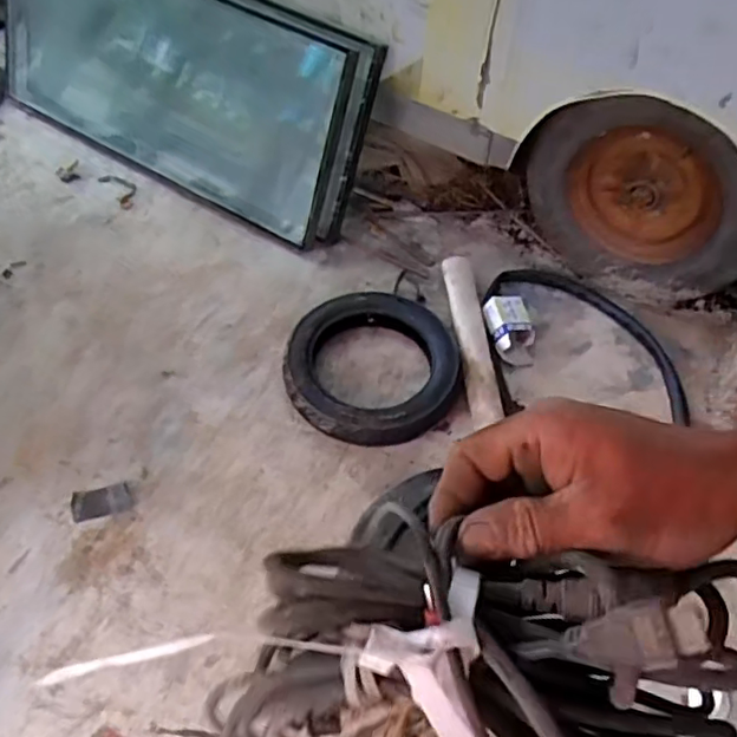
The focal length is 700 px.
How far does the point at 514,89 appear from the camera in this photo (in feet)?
4.471

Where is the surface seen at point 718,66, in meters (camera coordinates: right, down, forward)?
(0.561, -0.483, 1.119)

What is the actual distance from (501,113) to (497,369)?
51.8 cm

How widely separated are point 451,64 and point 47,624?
127.8cm

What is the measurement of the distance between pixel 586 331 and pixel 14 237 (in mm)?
1333

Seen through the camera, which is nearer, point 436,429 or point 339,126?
point 436,429

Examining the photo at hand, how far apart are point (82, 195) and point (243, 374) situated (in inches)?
27.59

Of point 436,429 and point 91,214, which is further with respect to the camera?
point 91,214

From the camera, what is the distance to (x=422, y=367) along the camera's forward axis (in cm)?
147.3

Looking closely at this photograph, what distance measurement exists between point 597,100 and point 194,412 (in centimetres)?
98.4

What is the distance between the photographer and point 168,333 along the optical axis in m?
1.512

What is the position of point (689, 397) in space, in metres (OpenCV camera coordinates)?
(0.663, 0.060, 1.444)

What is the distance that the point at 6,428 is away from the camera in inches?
54.14

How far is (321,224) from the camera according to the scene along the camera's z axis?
1.662 metres

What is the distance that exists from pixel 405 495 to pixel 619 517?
3.330 ft

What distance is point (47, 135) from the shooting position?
185.7 centimetres

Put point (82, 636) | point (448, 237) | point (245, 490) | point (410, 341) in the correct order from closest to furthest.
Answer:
point (82, 636), point (245, 490), point (410, 341), point (448, 237)

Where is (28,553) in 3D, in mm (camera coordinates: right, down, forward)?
(-602, 328, 1239)

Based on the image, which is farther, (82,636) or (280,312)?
(280,312)

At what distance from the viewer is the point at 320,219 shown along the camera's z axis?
5.472 feet

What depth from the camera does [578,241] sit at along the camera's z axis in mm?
1562

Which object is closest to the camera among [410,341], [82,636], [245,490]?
[82,636]

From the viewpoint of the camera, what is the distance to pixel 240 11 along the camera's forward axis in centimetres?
154.0
